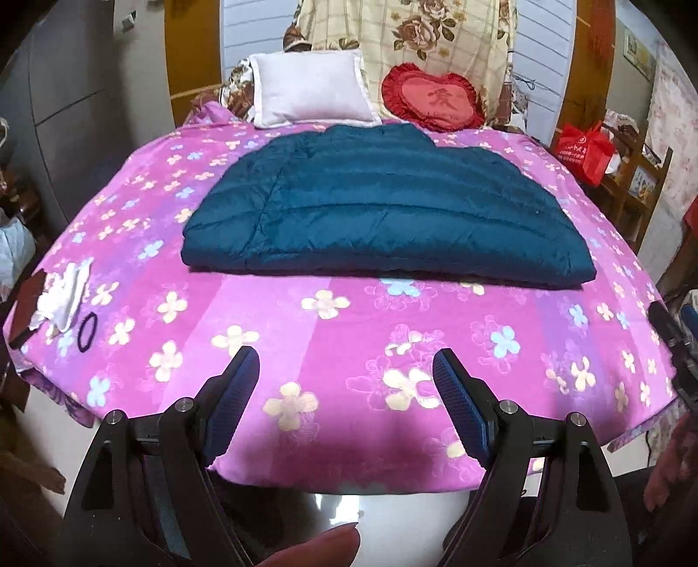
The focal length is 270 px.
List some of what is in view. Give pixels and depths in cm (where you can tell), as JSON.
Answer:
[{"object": "folded teal jacket", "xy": [384, 218], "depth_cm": 25.8}, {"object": "red bag", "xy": [583, 151]}, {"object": "hair tie", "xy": [87, 332]}, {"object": "red heart cushion", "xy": [434, 101], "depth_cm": 86.0}]

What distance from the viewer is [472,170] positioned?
0.322 m

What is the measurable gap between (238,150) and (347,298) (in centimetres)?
52.0

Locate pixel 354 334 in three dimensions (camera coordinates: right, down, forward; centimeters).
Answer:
(0.8, 4.4, 24.1)

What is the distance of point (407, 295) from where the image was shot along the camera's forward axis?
27.6 centimetres

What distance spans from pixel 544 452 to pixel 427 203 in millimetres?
257

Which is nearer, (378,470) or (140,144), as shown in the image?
(378,470)

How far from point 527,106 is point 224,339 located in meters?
1.575

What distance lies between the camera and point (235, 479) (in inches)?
5.89

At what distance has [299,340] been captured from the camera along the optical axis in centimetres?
23.4

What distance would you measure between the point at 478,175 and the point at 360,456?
0.360 m

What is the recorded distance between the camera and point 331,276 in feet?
0.945

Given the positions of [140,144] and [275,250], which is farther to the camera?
[140,144]

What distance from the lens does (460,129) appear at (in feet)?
2.922

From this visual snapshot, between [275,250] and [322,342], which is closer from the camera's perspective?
[322,342]

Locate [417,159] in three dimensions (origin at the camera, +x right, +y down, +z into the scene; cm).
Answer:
(9.4, -16.5, 31.6)

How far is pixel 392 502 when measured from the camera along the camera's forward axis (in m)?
0.149

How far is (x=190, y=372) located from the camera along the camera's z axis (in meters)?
0.201
